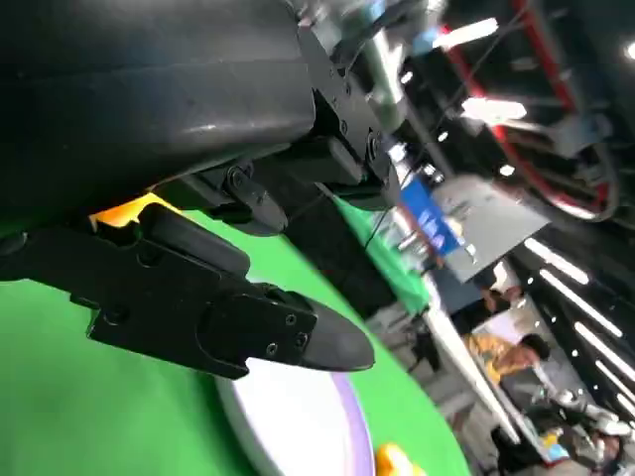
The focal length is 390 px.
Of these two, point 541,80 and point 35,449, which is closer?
point 35,449

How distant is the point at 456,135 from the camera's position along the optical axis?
602.0 centimetres

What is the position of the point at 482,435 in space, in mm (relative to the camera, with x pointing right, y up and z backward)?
(1428, -1766, -3465)

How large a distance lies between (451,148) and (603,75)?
2.22 metres

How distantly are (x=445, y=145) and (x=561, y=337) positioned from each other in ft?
10.54

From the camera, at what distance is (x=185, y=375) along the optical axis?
0.24 meters

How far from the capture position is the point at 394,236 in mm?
1077

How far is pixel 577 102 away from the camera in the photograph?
166.21 inches

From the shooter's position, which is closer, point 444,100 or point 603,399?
point 603,399

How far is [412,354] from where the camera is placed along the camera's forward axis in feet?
10.62

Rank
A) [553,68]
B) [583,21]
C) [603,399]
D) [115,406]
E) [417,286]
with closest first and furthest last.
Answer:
1. [115,406]
2. [417,286]
3. [583,21]
4. [553,68]
5. [603,399]

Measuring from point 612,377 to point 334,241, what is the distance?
5577mm

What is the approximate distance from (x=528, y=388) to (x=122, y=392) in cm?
274.3

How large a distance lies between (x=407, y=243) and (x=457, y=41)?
5.44m

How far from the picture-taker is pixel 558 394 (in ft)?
7.22

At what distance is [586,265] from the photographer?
17.066ft

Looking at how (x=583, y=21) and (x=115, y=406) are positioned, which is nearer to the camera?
(x=115, y=406)

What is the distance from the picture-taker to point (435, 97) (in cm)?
597.5

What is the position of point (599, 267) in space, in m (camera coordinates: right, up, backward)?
(3.606, -0.364, -5.039)

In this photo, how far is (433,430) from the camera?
645 mm

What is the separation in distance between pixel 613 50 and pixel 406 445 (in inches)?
178.25

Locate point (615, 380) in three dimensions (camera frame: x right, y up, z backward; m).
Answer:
(3.676, -1.779, -4.851)

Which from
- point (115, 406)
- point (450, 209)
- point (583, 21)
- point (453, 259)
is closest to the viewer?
point (115, 406)
